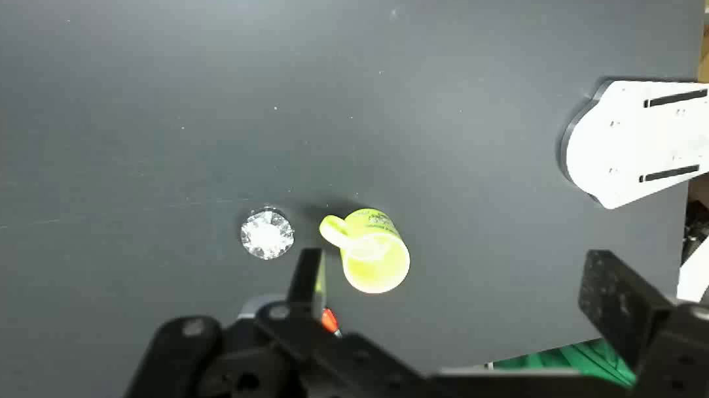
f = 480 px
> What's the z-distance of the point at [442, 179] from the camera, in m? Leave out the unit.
0.694
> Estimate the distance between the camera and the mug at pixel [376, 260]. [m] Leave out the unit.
0.660
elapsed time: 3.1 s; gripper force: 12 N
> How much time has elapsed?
The elapsed time is 3.1 s.
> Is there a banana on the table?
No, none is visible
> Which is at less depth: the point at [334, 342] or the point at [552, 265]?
point at [334, 342]
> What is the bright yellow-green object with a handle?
A mug
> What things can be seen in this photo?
A dark tabletop with a cup, a clear faceted gem-like object, a white plate-like part with slots, some green material, a partly hidden red item and black gripper parts.
